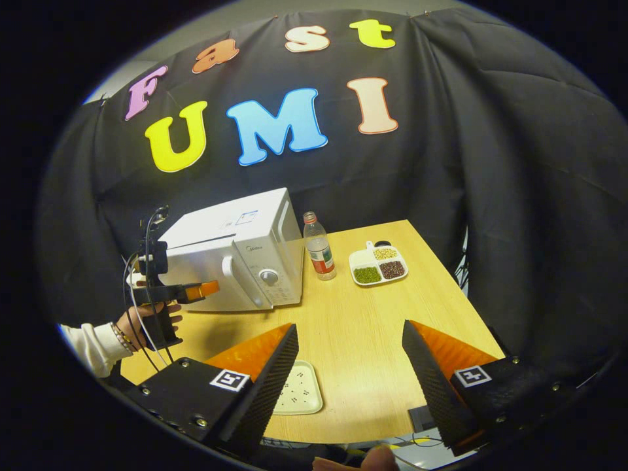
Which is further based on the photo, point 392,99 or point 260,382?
point 392,99

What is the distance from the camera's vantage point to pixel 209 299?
0.52 m

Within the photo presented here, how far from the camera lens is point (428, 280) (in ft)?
1.59

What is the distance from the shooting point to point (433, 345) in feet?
0.30

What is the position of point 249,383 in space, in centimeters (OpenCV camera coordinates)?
(-3.3, 7.4, 6.9)

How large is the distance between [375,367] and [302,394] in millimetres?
160

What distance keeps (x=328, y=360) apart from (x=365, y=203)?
641 mm

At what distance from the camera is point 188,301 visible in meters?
0.34

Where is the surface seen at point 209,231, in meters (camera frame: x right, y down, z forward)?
(-0.267, -0.013, 0.489)

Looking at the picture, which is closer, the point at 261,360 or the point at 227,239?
the point at 261,360

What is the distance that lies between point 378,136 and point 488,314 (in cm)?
100.9

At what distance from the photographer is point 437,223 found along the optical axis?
783mm

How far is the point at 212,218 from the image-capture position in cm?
56.8

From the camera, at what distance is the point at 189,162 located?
69.7 centimetres

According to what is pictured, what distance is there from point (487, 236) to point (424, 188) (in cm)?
33.8

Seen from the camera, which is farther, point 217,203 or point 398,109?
point 217,203

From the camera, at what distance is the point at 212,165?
0.71 meters

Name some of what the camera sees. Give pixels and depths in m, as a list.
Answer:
- bottle (318, 247): 0.533 m
- microwave (235, 258): 0.433 m
- pale tray (299, 389): 0.312 m
